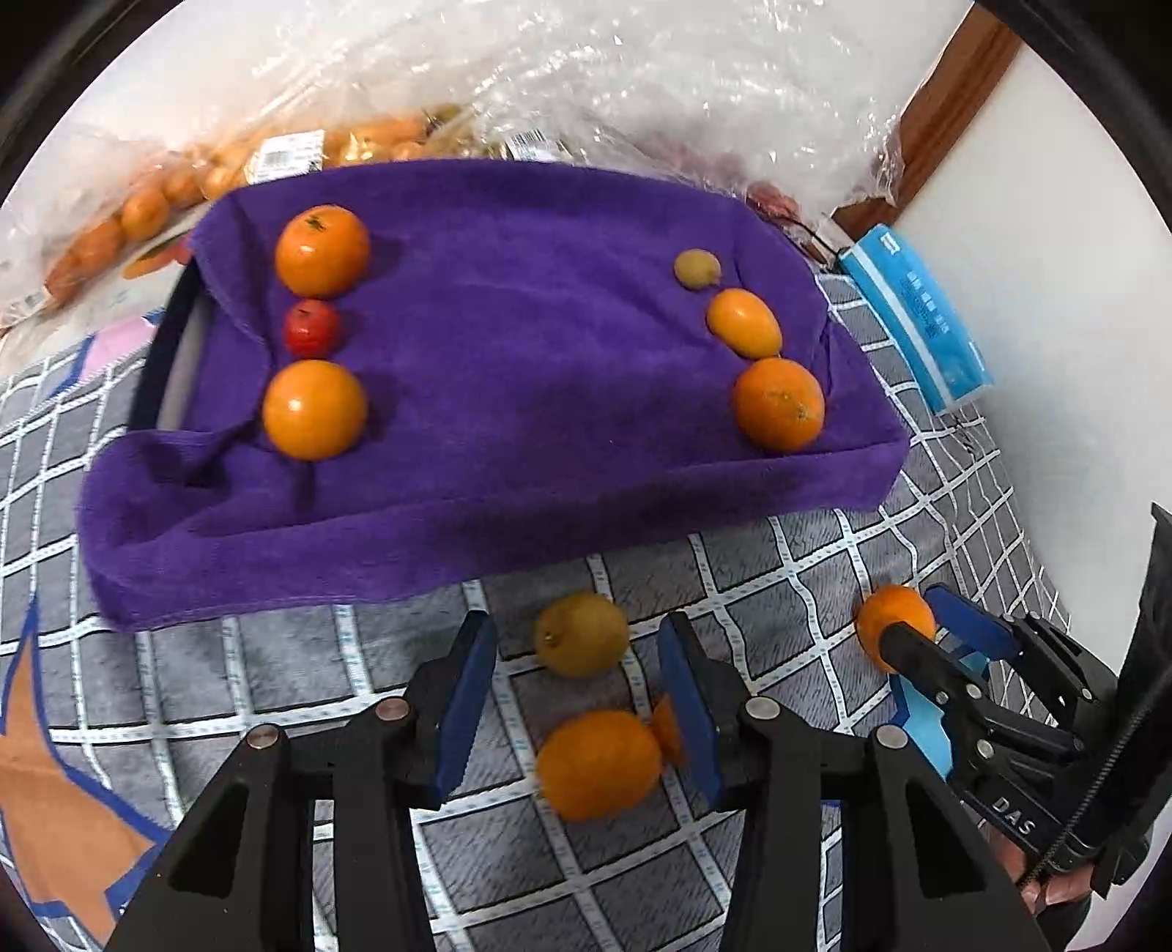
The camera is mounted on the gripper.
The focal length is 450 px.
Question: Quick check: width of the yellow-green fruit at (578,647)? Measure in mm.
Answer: I'd put it at 28 millimetres.

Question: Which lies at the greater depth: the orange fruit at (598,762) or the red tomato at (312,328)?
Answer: Probably the red tomato.

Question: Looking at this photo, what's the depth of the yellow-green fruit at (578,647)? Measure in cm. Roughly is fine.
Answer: Around 12 centimetres.

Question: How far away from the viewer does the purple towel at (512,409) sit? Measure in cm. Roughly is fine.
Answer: It's about 16 centimetres away.

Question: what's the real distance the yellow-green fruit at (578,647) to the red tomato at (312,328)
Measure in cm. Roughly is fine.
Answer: The distance is about 15 centimetres.

